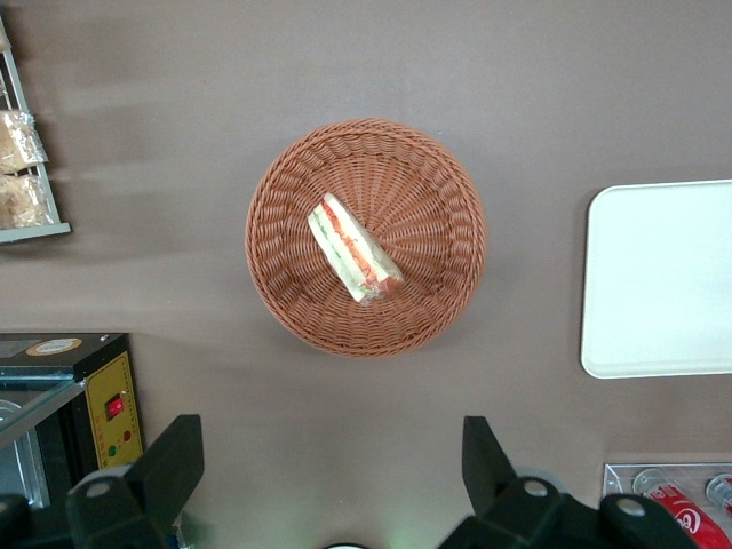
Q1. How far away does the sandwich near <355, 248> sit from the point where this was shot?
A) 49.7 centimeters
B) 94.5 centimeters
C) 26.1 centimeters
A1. A) 49.7 centimeters

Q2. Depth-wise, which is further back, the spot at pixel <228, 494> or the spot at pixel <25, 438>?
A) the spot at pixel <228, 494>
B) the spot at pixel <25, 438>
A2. A) the spot at pixel <228, 494>

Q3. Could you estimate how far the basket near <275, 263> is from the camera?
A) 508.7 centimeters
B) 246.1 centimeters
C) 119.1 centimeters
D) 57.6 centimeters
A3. D) 57.6 centimeters

